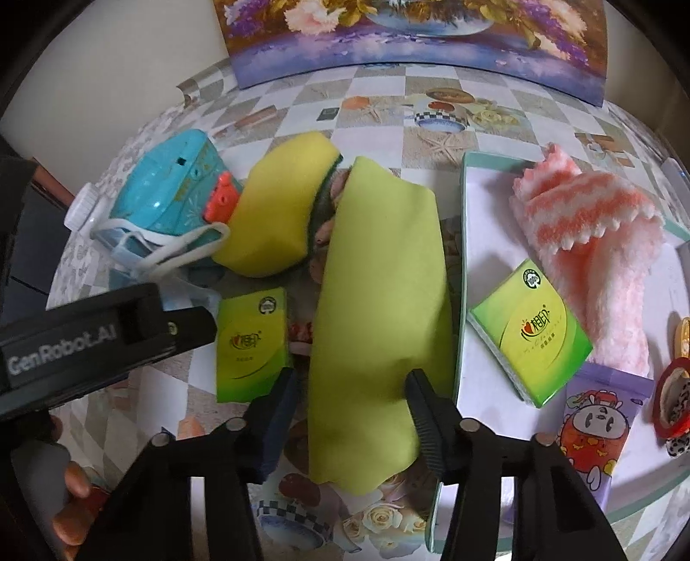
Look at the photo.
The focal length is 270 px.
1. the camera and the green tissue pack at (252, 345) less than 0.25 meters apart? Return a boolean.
true
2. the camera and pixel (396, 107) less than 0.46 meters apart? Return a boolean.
true
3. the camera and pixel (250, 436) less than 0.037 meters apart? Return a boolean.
false
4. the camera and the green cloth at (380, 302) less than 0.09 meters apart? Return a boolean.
false
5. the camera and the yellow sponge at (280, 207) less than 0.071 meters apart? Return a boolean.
false
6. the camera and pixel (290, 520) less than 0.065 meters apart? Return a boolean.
false
